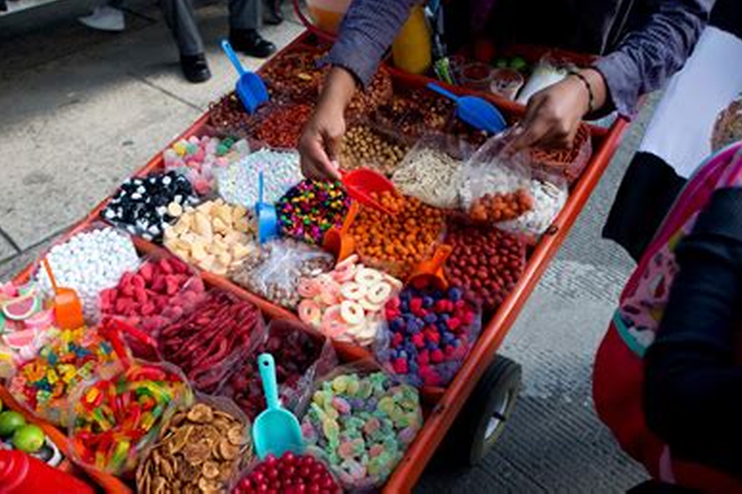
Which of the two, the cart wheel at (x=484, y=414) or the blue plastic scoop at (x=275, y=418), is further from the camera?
the cart wheel
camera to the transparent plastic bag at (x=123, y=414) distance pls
111 cm
